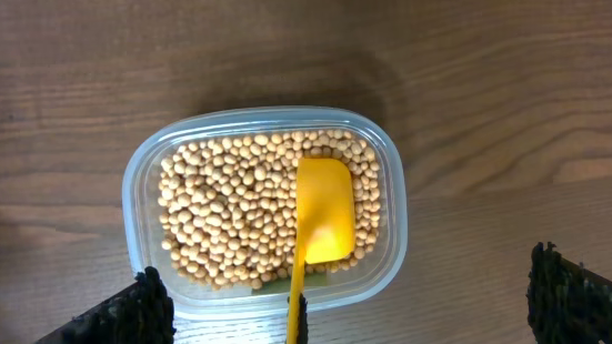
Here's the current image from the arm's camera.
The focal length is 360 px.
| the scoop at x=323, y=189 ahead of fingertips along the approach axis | 11.5 cm |
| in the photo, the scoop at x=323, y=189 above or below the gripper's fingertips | Above |
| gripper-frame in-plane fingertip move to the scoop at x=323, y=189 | Left by 0.8 cm / down by 3.0 cm |
